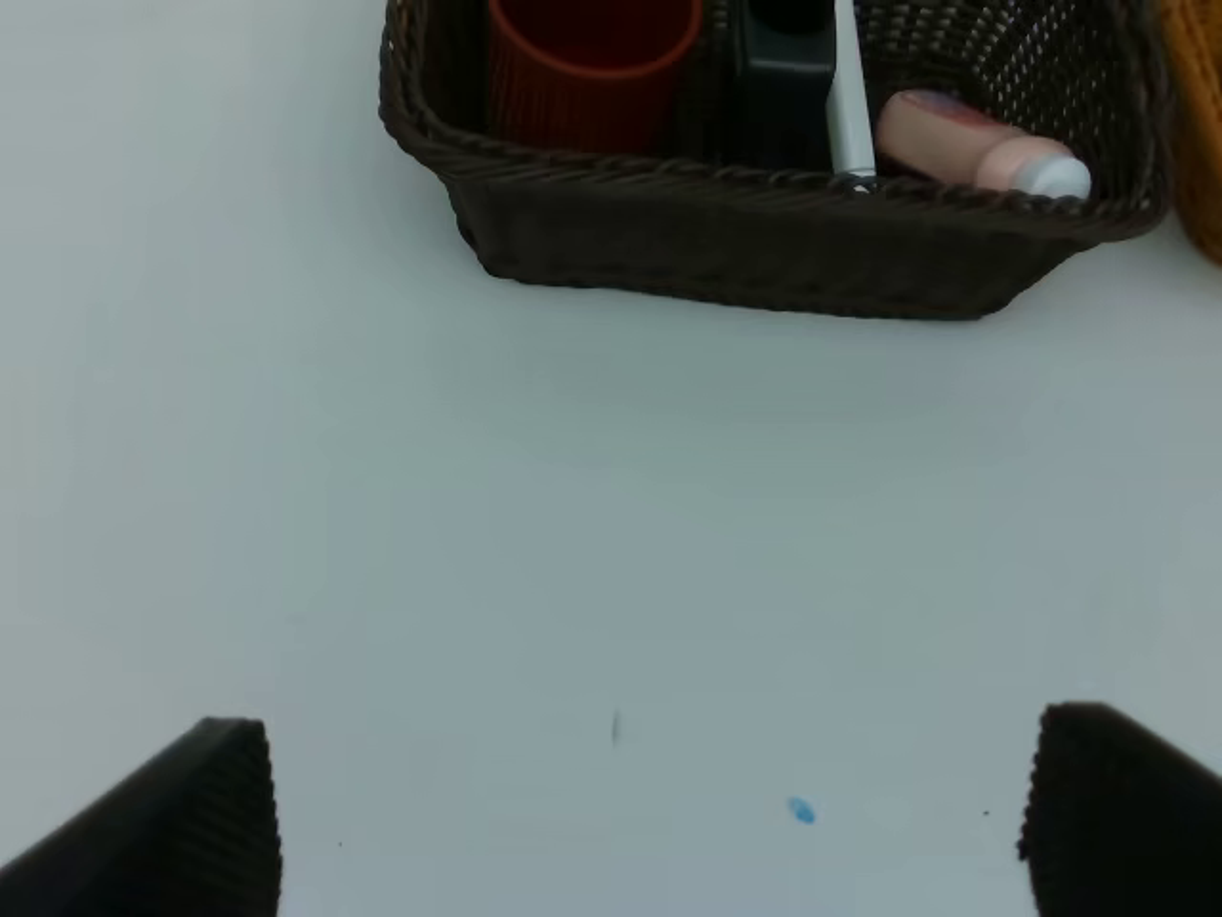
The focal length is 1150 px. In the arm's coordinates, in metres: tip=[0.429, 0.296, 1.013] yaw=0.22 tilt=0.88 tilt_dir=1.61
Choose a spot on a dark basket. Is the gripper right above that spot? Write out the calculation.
Dark basket: pixel (764, 239)
Going straight down, the gripper lands: below the image
Offset right in the image ≈ 0.100 m
Offset up in the image ≈ 0.242 m
Image right, in the arm's axes = (cos(yaw), sin(yaw)) = (cos(0.22), sin(0.22)) = (0.976, 0.218)
Image up, in the arm's axes = (-sin(yaw), cos(yaw)) = (-0.218, 0.976)
Move = offset right × image right + offset up × image up = 0.100 × (0.976, 0.218) + 0.242 × (-0.218, 0.976) = (0.045, 0.258) m
Target = tip + move = (0.429, 0.296) + (0.045, 0.258) = (0.474, 0.554) m
Distance to move = √(0.045² + 0.258²) = 0.262 m
Lined up (within 0.02 m)? 0.262 ≥ 0.02, so no
